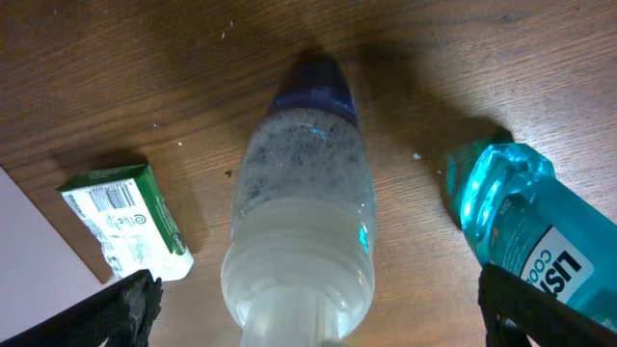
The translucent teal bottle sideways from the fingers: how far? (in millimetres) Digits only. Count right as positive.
101
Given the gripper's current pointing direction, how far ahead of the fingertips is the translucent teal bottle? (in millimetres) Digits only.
42
